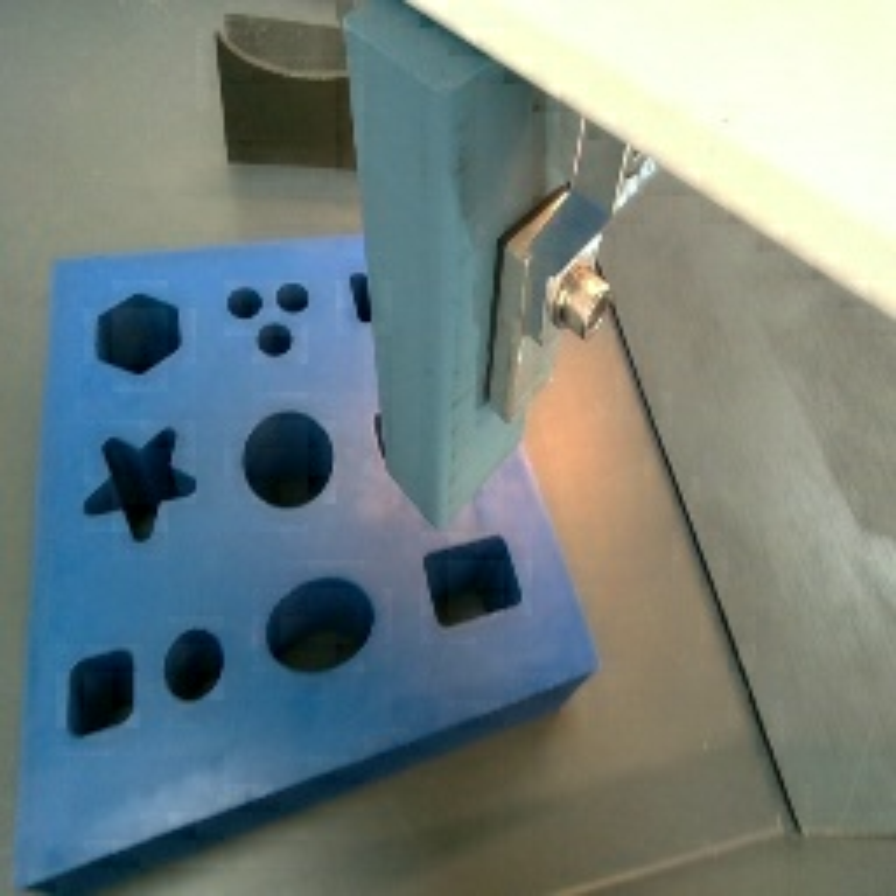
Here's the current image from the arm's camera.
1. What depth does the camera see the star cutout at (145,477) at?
26.5 cm.
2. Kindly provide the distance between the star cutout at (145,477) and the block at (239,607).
7.9 cm.
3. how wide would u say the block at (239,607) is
22.9 cm.
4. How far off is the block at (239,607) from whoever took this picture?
23.1 cm.
